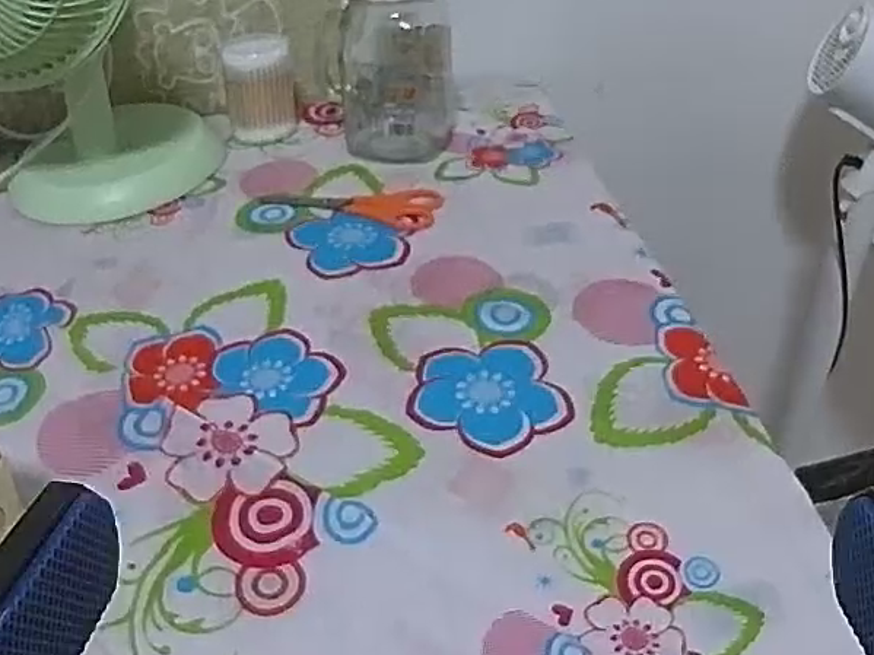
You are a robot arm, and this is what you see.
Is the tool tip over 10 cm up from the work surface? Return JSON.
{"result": true}
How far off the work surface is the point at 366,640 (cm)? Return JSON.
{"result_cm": 0.0}
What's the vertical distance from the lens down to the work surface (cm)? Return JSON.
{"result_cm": 29.8}
